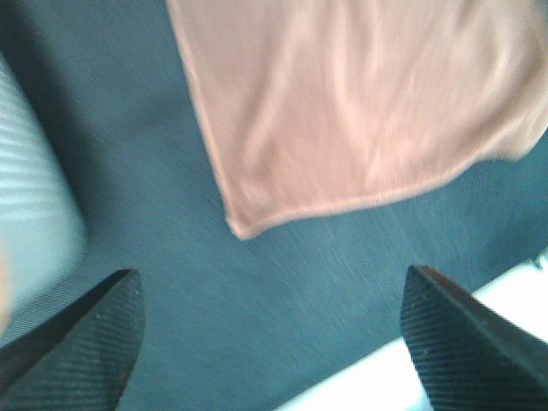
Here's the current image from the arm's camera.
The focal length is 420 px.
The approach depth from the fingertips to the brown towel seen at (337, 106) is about 30.5 cm.
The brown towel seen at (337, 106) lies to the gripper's right.
